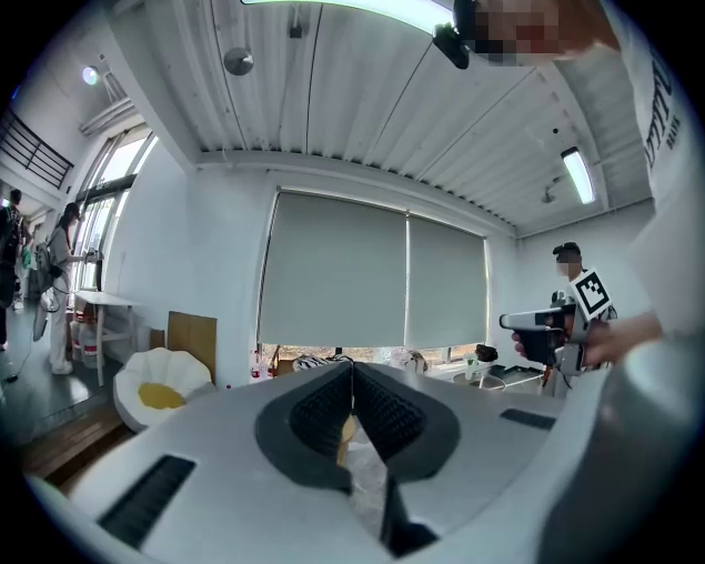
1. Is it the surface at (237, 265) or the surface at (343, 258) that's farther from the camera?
surface at (343, 258)
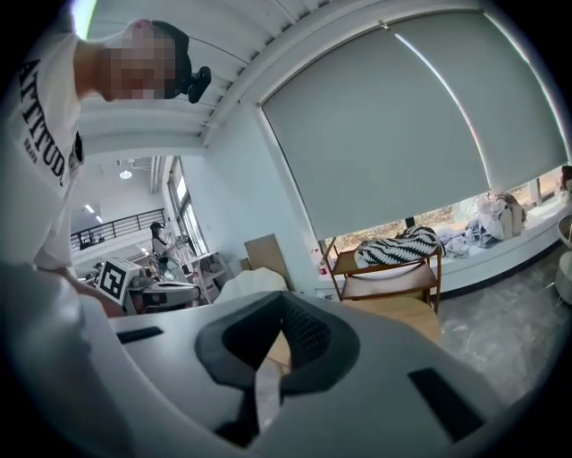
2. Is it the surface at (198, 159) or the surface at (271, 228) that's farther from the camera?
surface at (198, 159)
